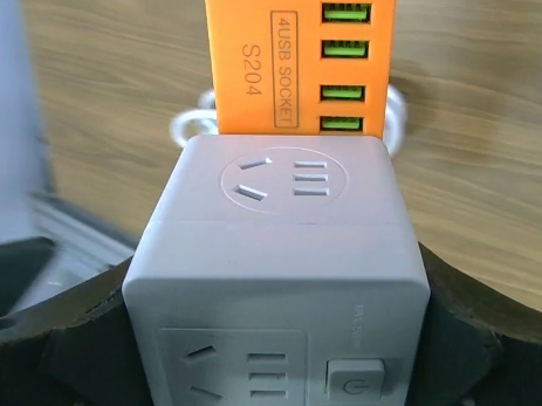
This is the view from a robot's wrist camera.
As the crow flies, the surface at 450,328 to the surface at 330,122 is 6.7 centimeters.
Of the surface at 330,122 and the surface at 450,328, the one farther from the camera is the surface at 330,122.
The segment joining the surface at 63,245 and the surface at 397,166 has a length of 47.7 centimeters.
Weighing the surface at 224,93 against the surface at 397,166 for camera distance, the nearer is the surface at 224,93.
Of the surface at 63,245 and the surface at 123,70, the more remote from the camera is the surface at 63,245.
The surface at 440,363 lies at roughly 8.6 centimeters from the camera.
